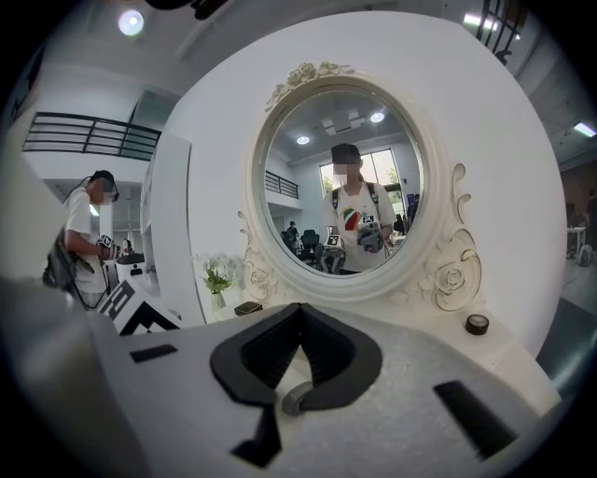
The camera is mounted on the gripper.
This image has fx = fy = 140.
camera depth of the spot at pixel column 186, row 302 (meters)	0.757
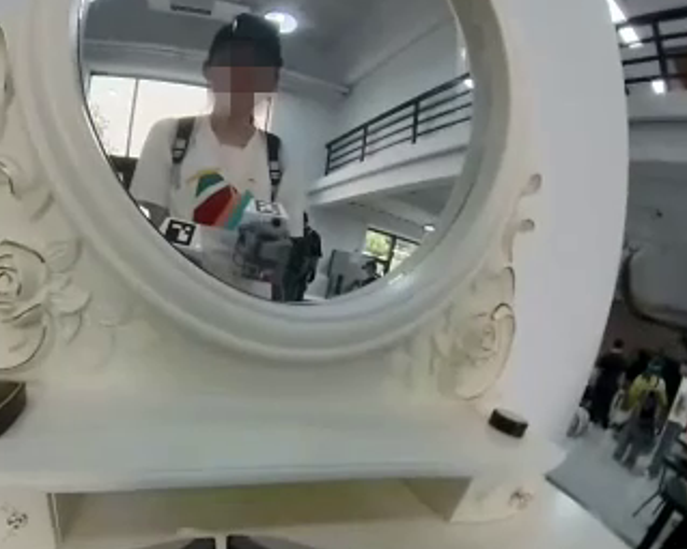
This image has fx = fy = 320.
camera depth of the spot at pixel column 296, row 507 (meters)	0.258
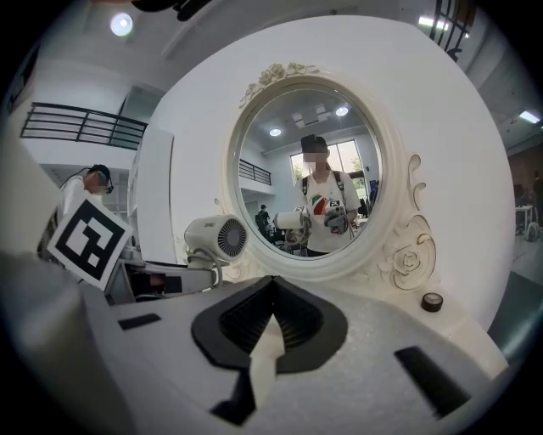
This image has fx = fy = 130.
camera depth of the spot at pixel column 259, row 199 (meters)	0.423
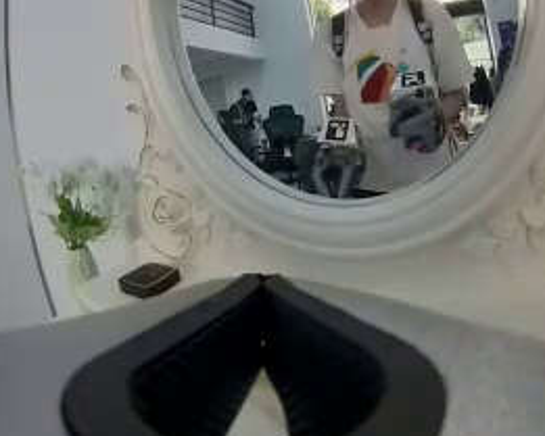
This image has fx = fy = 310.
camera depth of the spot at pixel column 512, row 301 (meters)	0.285
